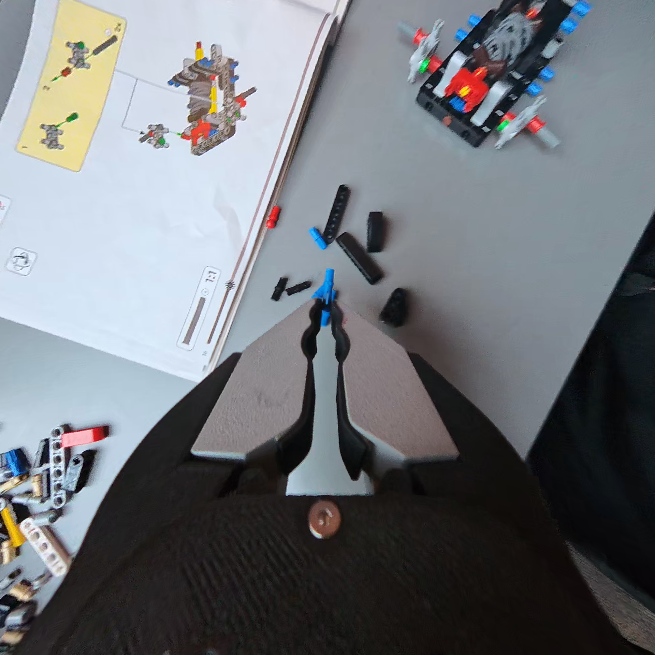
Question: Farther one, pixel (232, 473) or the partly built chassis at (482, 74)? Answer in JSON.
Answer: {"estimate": "partly built chassis at (482, 74)"}

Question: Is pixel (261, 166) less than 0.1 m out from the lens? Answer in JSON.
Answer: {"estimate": false}

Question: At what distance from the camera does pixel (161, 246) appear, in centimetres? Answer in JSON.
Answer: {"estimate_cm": 18.2}

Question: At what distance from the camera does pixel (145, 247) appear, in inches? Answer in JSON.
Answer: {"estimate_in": 7.2}

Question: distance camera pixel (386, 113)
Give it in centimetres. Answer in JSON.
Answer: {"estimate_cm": 19.5}

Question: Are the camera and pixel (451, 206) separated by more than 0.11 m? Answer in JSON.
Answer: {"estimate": true}

